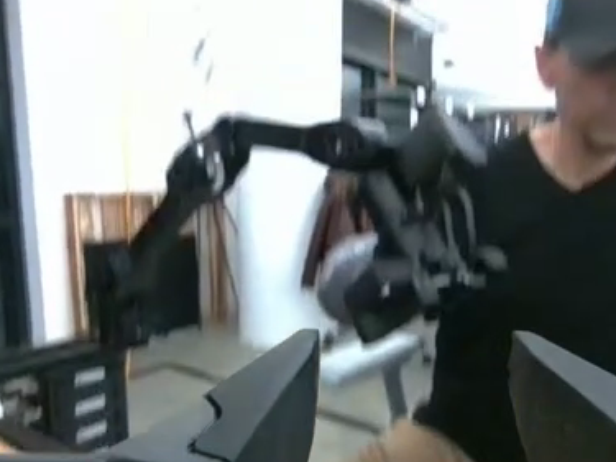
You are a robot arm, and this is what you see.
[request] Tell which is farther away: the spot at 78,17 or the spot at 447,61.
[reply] The spot at 447,61
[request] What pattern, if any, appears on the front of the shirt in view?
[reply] None visible; plain black
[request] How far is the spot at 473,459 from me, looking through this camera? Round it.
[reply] Around 2 feet
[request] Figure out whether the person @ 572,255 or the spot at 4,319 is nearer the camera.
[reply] The person @ 572,255
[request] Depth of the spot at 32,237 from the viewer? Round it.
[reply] Around 12 feet
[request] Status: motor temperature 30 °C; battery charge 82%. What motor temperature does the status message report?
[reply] 30 °C
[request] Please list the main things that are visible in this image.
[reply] Robot arm, person, gripper jaws, white wall
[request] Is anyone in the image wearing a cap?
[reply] Yes, someone in the image is wearing a cap.
